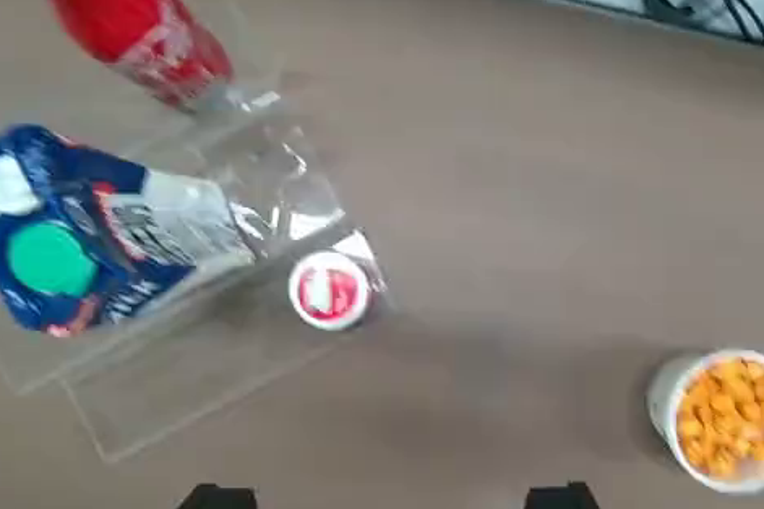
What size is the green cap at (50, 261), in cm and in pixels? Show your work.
Actual size ≈ 3.8 cm
Edge pixels: (19, 230), (83, 295)
Size in the image = √((83 − 19)² + (295 − 230)²) = 91 px
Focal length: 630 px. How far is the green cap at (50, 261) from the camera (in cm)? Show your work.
Depth = focal length × actual size ÷ size in the image = 630 × 3.8 ÷ 91 = 26.3 cm
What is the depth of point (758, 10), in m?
0.563
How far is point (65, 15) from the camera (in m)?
0.270
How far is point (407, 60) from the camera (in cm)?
55.7
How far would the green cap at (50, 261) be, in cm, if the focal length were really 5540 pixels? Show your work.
Depth = focal length × actual size ÷ size in the image = 5540 × 3.8 ÷ 91 = 231.3 cm
